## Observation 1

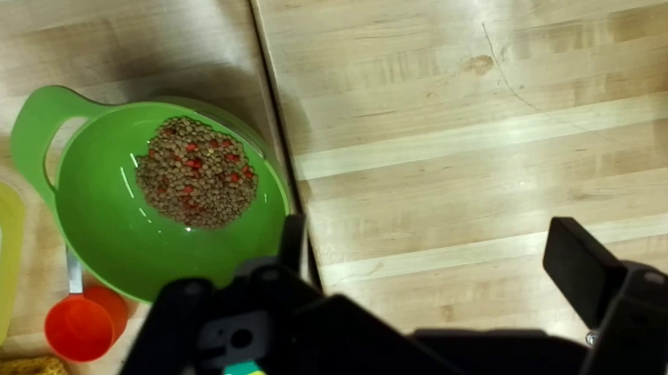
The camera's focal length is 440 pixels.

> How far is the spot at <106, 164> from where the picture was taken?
38.6 cm
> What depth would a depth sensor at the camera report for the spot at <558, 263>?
15.1 cm
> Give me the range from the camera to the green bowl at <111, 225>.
40.0 cm
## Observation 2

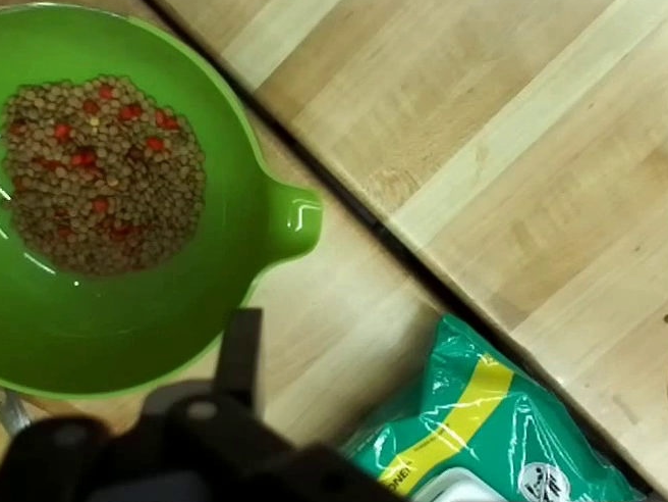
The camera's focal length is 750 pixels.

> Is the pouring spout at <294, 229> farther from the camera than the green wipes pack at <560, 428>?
nope
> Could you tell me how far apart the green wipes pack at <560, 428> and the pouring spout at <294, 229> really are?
20.3 cm
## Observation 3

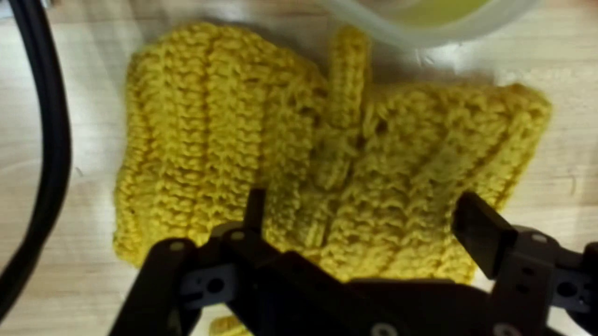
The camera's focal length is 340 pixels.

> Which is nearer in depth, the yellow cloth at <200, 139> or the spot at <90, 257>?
the yellow cloth at <200, 139>
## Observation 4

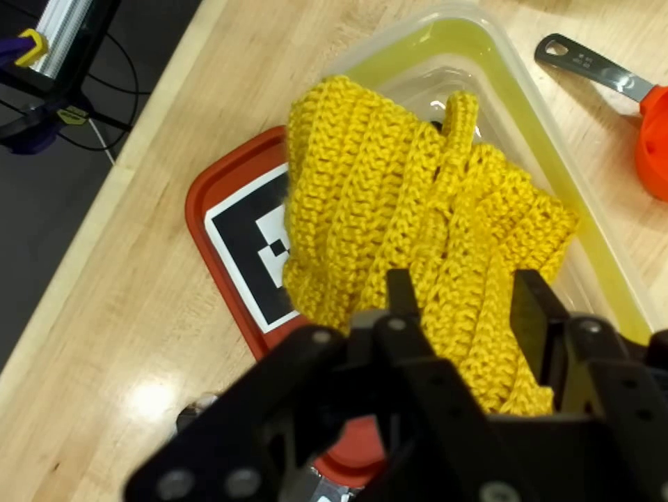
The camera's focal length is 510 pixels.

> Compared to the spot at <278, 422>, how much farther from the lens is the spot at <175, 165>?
27.9 cm
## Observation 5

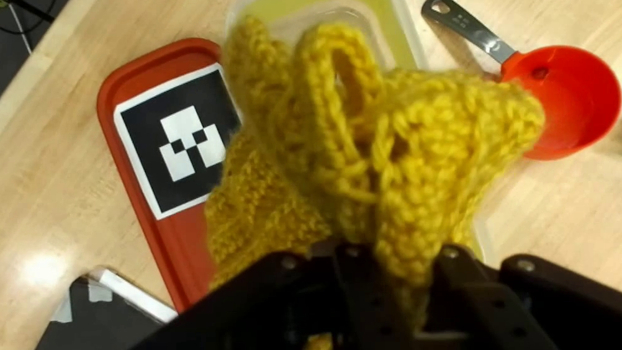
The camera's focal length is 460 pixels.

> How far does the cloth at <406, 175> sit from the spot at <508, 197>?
24.8 cm
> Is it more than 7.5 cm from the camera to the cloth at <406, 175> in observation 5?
yep
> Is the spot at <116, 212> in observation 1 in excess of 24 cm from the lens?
yep
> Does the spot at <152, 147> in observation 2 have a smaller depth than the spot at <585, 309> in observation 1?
nope
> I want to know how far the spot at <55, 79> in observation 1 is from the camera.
39.5 cm
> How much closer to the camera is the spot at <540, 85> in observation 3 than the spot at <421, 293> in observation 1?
32.6 cm
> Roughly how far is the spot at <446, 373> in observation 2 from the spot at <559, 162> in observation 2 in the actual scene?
13.8 cm
